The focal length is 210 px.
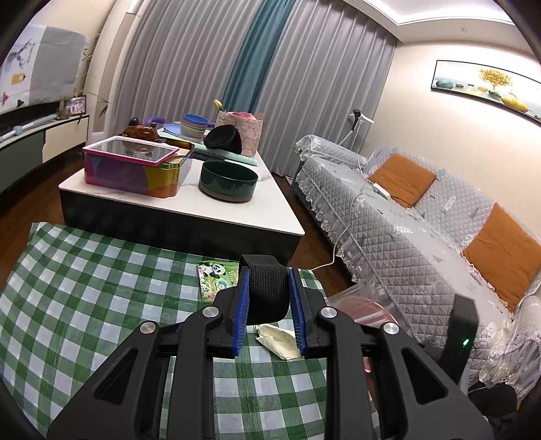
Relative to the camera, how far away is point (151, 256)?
37.0 centimetres

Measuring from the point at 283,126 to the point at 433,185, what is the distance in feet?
5.242

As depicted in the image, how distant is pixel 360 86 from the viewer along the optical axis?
6.325 feet

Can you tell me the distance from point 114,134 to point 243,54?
1.597m

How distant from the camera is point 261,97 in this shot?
186.9 cm

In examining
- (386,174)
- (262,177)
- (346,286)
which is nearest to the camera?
(262,177)

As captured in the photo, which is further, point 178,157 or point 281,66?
point 281,66

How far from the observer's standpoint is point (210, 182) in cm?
44.9

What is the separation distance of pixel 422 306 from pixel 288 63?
2.297m

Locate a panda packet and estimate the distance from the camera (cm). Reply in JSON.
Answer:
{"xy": [216, 276], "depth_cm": 38.1}

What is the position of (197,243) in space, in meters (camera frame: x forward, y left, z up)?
(0.413, 0.153, -0.047)

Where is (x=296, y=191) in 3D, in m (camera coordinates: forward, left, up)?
(1.873, -0.230, 0.266)

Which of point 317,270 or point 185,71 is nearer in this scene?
point 317,270

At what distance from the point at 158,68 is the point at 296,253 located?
7.066ft

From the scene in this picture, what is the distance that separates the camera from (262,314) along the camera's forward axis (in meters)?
0.116

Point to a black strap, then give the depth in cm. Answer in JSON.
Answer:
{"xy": [267, 288], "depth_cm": 11.5}

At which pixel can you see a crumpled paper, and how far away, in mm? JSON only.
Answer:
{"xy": [276, 340], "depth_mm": 294}

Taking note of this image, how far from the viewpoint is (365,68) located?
1796 millimetres

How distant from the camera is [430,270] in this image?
0.567 meters

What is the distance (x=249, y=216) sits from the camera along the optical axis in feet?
1.463
